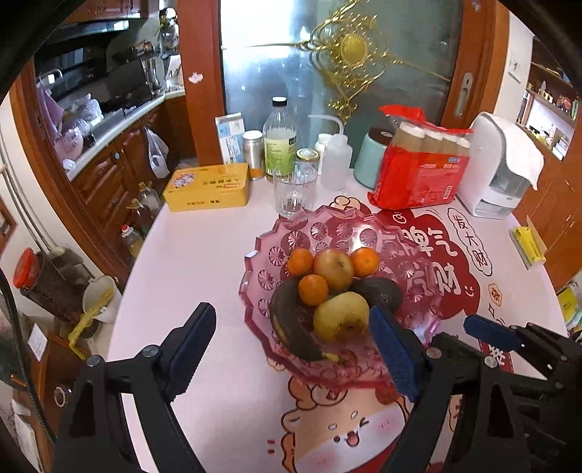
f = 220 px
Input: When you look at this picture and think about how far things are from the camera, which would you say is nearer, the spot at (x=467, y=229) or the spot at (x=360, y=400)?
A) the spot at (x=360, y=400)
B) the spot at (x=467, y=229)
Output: A)
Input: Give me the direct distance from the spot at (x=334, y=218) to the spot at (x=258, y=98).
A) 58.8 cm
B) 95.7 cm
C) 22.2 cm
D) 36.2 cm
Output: D)
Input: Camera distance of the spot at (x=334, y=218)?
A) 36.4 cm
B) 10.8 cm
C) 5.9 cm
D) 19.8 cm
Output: A)
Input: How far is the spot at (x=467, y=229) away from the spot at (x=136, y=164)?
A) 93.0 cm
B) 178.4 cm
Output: B)
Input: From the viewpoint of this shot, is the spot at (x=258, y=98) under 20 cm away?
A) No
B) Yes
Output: A)
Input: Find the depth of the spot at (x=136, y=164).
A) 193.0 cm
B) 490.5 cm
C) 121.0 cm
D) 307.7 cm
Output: C)
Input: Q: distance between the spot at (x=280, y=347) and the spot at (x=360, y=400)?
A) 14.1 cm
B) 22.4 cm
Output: A)
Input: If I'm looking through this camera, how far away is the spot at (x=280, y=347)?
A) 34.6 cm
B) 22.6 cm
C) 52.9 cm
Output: B)
